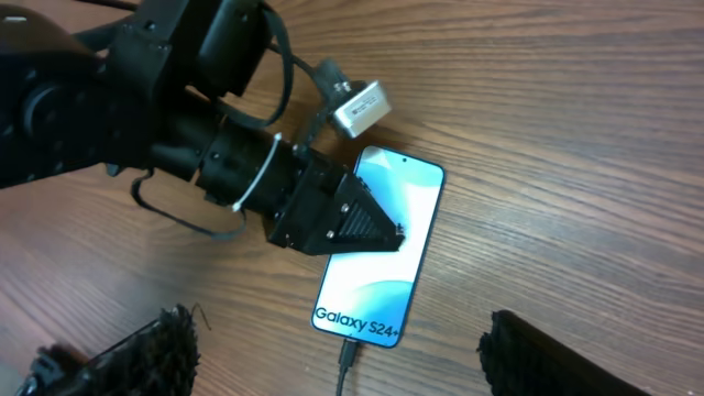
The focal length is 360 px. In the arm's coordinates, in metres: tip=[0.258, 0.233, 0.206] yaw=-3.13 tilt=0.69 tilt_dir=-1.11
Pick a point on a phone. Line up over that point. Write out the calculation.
Phone: at (367, 285)
Where the gripper would land: (437, 285)
Offset right in the image ≈ -0.055 m
Offset up in the image ≈ 0.000 m
Image right, in the arm's axes = (cos(yaw), sin(yaw)) = (cos(-3.13), sin(-3.13)) = (-1.000, -0.012)
Image up, in the arm's axes = (-sin(yaw), cos(yaw)) = (0.012, -1.000)
Move = offset right × image right + offset up × image up = -0.055 × (-1.000, -0.012) + 0.000 × (0.012, -1.000) = (0.055, 0.001) m
Target = tip + move = (0.258, 0.233) + (0.055, 0.001) = (0.313, 0.234) m
Distance to move = √(0.055² + 0.001²) = 0.055 m
Lined up to begin with (within 0.02 m)? 0.055 ≥ 0.02, so no
